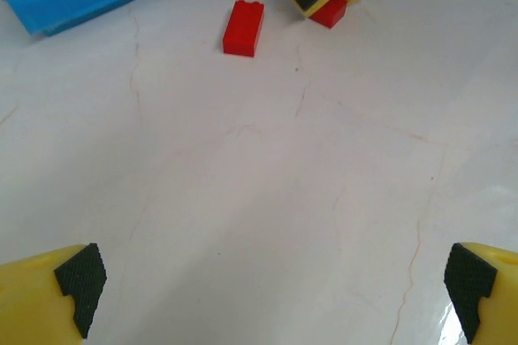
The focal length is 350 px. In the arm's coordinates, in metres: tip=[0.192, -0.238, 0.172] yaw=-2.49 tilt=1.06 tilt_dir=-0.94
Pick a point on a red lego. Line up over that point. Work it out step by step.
Red lego: at (245, 22)
Going straight down, the gripper lands at: (264, 326)
Gap right in the picture ≈ -0.020 m
Gap up in the picture ≈ 0.269 m
Picture right, in the arm's axes = (cos(yaw), sin(yaw)) = (cos(-2.49), sin(-2.49)) = (-0.795, -0.606)
Picture up, in the arm's axes = (-sin(yaw), cos(yaw)) = (0.606, -0.795)
Move = gap right * picture right + gap up * picture up = -0.020 * (-0.795, -0.606) + 0.269 * (0.606, -0.795) = (0.179, -0.202) m
New position = tip + move = (0.192, -0.238) + (0.179, -0.202) = (0.371, -0.440) m
Length of the move = sqrt(0.179^2 + (-0.202)^2) = 0.270 m
Lined up to begin with (within 0.02 m)? 0.270 >= 0.02, so no
